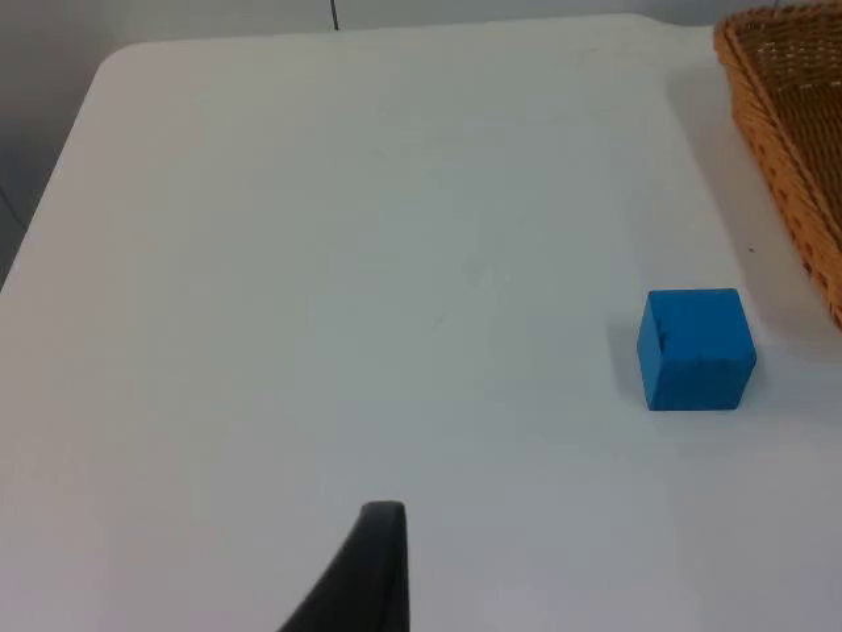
Q: Is a left pan the correct fix for the basket at (779, 53) being off-centre?
A: no
Q: Suppose the basket at (779, 53) gets flicked horizontally so it crosses the whole picture before leaving. Does it go right or left?
A: left
Q: Would a gripper entering from the right border of the photo reach the blue cube at (697, 354) sooner than one entering from the left border?
A: yes
Q: If this photo were rotated 90 degrees clockwise, would the blue cube at (697, 354) end up nearer the bottom or top?
A: bottom
